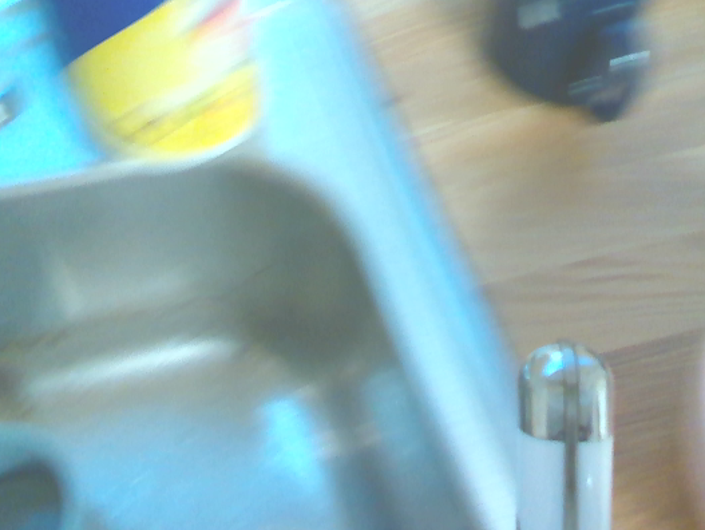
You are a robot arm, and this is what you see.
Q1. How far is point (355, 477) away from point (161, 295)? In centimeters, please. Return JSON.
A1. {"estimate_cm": 16.3}

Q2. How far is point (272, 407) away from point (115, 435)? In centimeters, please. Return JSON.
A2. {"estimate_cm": 9.8}

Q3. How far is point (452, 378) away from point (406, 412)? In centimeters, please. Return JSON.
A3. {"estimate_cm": 5.1}

